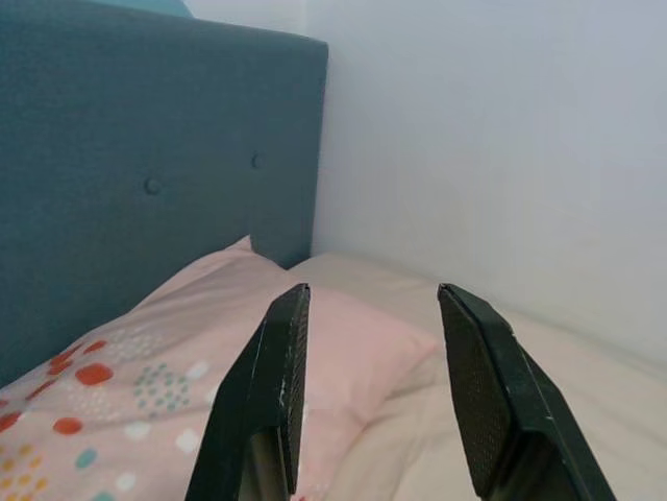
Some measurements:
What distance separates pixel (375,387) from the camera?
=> 53.5 centimeters
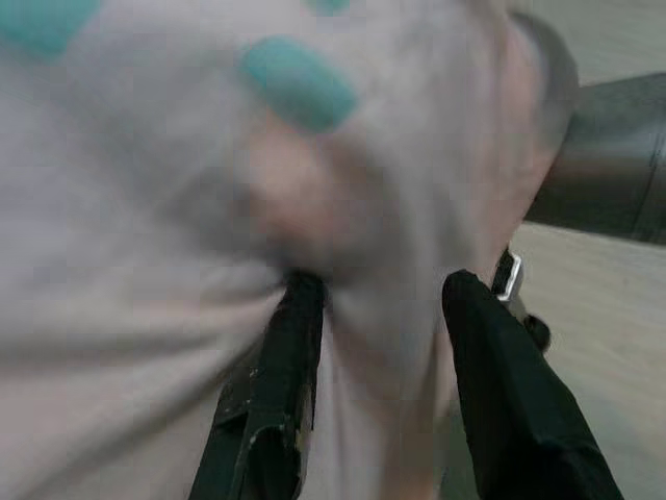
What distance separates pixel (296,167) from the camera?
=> 8.3 centimeters
